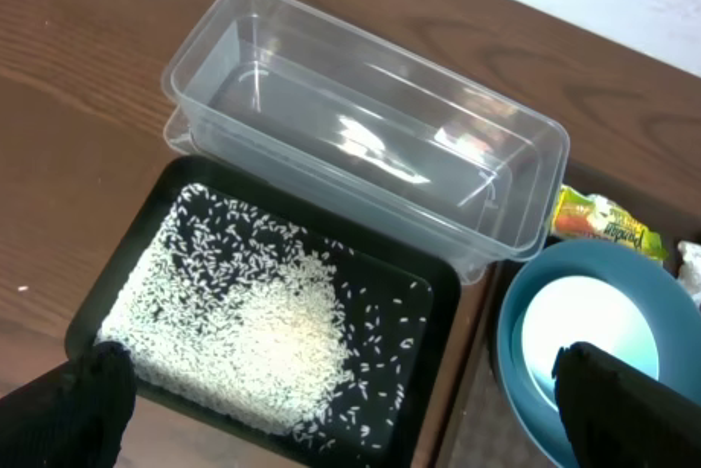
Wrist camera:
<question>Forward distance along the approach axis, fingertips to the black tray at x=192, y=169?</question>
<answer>Roughly 34.5 centimetres.</answer>
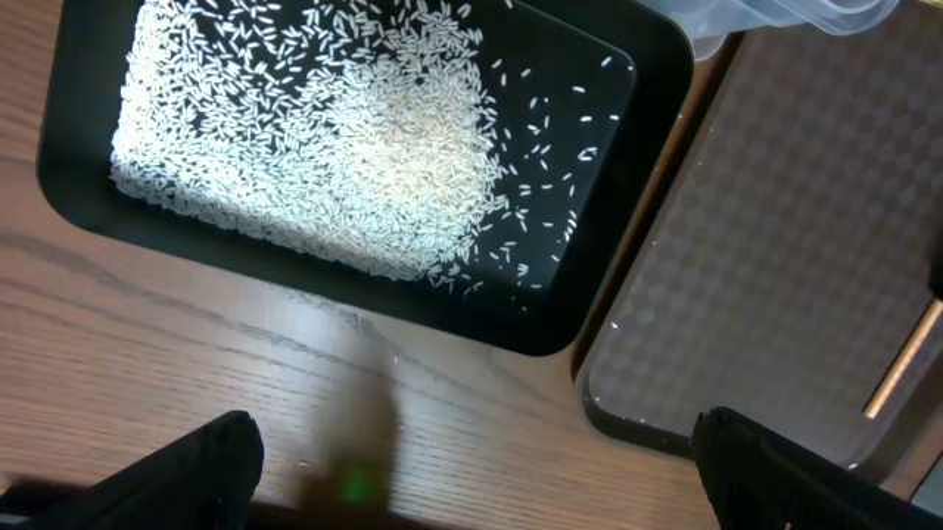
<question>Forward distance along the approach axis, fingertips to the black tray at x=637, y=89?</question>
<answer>Roughly 21.8 centimetres.</answer>
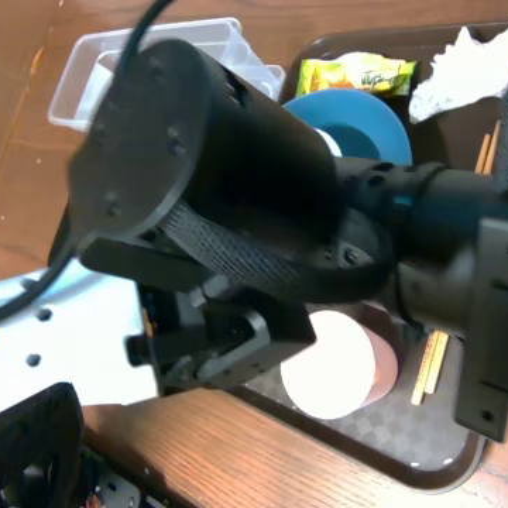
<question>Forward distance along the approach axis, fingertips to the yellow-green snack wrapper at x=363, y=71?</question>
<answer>Roughly 43.8 centimetres.</answer>
